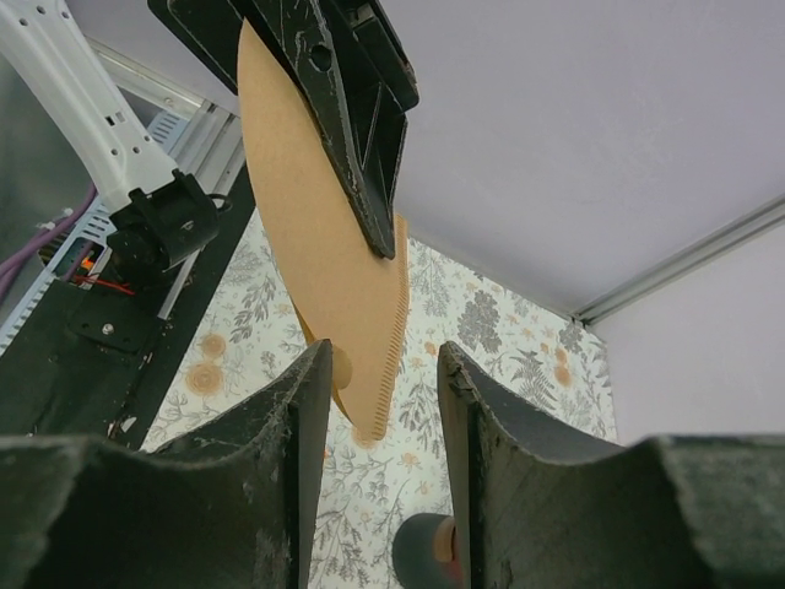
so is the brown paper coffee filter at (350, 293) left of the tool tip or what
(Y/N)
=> Y
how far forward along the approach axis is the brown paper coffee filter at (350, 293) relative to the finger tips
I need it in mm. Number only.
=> 32
